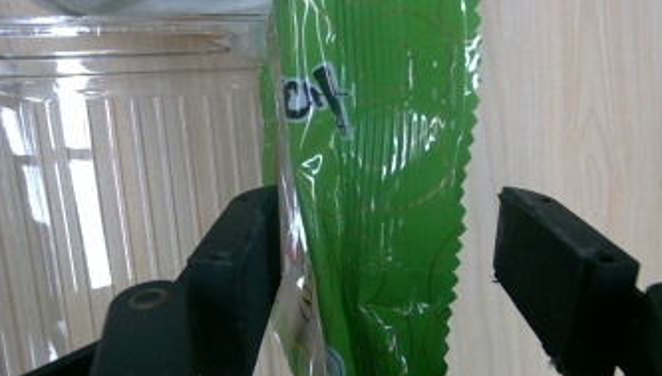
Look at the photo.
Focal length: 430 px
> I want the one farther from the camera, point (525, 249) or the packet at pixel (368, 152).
Point (525, 249) is deeper.
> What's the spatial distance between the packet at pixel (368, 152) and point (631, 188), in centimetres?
Somewhere around 24.8 centimetres.
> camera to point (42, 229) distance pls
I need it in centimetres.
It's roughly 19.3 centimetres from the lens.
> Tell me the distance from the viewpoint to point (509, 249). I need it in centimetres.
Roughly 9.4 centimetres.
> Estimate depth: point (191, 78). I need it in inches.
I'd estimate 7.8 inches.
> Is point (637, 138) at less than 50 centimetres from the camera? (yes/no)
yes
